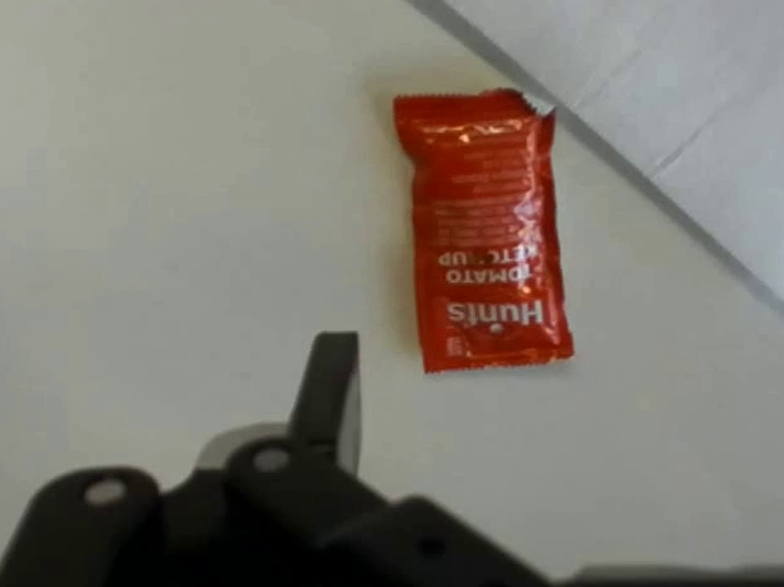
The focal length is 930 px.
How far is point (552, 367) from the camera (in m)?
0.24
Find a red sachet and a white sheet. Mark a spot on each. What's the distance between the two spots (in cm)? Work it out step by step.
Red sachet: pixel (491, 233), depth ≈ 22.2 cm
White sheet: pixel (702, 10), depth ≈ 21.4 cm
Gap across the image ≈ 7.0 cm
Depth gap = 22.2 - 21.4 = 0.8 cm
Total distance = sqrt(gap across the image^2 + depth gap^2) = sqrt(7.0^2 + 0.8^2) = 7.0 cm
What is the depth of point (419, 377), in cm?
24.0
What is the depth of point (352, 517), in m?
0.10
